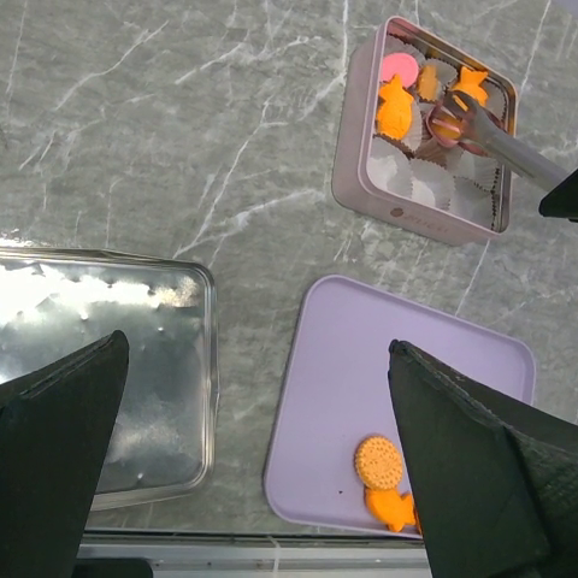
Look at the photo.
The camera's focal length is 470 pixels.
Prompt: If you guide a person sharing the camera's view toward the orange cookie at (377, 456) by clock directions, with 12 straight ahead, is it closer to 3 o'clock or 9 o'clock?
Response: 3 o'clock

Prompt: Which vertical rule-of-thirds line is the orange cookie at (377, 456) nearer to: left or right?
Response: Right

